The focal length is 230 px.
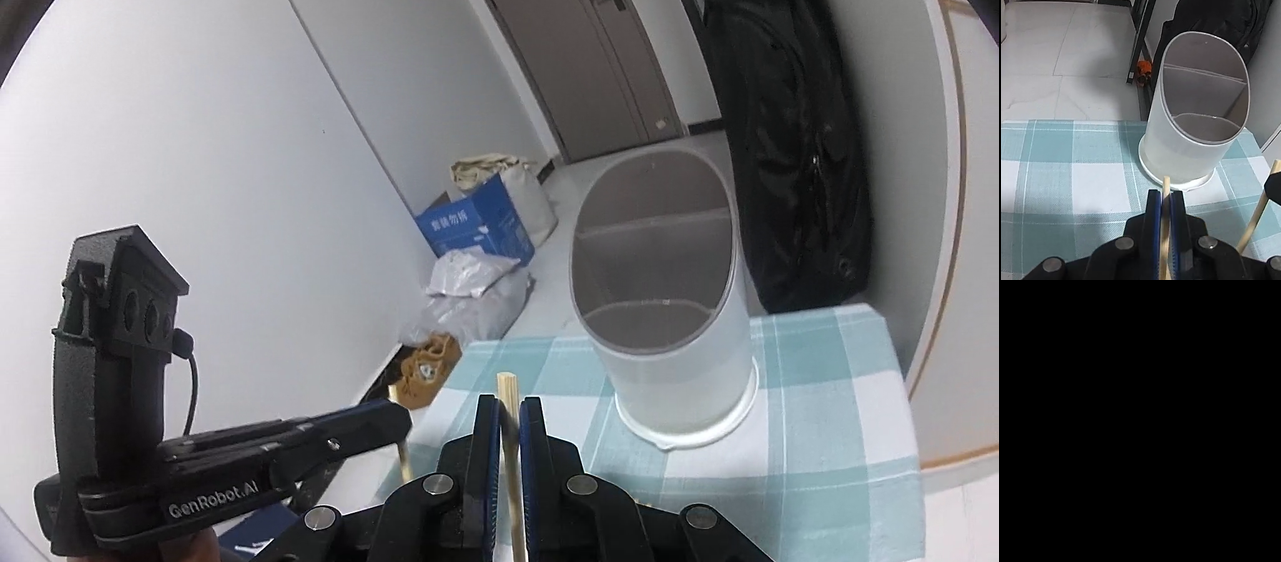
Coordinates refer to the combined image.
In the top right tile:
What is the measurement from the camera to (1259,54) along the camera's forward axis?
0.451m

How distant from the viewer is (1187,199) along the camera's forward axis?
0.298 m

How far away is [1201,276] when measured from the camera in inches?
2.51

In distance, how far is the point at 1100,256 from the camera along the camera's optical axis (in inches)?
2.79

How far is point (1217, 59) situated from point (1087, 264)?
26.5 cm

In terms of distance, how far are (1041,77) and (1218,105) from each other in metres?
1.030

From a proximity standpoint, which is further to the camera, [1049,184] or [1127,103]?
[1127,103]

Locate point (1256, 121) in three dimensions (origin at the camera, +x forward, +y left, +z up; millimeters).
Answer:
(471, -259, 42)

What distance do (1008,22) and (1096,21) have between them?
2.397 ft

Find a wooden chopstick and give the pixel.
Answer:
(1161, 261)

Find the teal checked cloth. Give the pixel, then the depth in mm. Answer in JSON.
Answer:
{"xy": [1059, 186], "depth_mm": 270}

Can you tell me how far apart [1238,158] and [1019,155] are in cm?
34.2

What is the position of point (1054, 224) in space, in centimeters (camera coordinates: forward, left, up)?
(23.7, 9.9, -9.4)

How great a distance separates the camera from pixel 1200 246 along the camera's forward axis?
7.3 centimetres

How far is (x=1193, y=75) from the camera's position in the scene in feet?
0.805

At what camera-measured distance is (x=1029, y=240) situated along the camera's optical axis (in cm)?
21.5

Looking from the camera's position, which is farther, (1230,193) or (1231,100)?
(1230,193)

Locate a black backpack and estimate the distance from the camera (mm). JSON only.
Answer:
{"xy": [1223, 6], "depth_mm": 371}

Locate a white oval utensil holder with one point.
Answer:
(1197, 111)

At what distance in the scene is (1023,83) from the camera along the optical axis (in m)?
1.008

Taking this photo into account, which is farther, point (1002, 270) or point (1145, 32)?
point (1145, 32)
